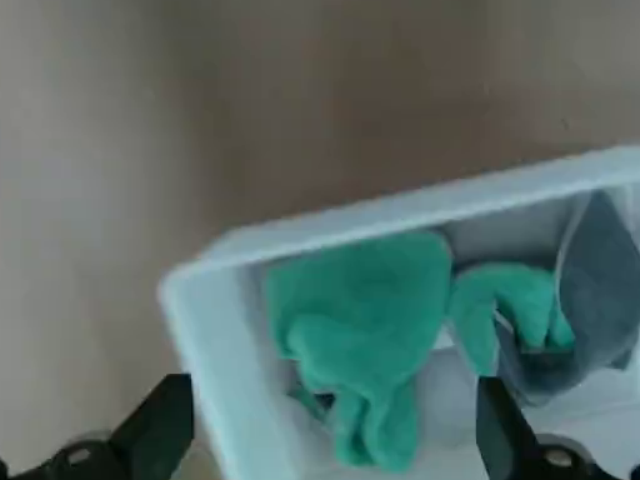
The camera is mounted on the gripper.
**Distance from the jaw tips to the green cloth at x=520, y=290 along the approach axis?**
~7.2 inches

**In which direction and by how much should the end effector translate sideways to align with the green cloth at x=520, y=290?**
right by 4.5 inches

